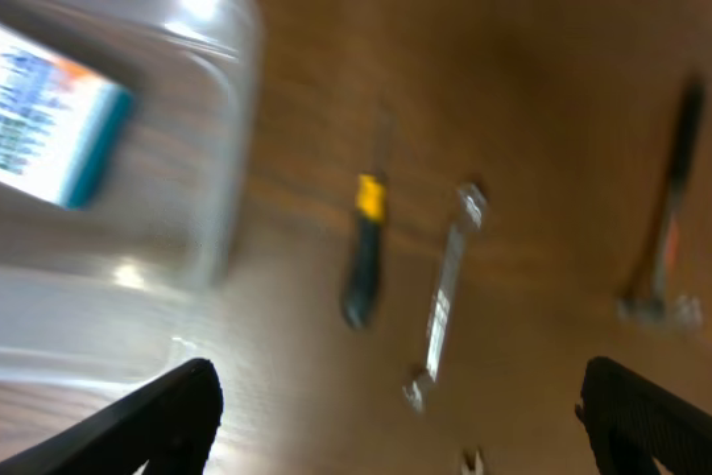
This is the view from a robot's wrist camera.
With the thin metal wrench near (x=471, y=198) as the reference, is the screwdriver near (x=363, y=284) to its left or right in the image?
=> left
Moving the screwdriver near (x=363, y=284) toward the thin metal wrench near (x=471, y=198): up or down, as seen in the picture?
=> up
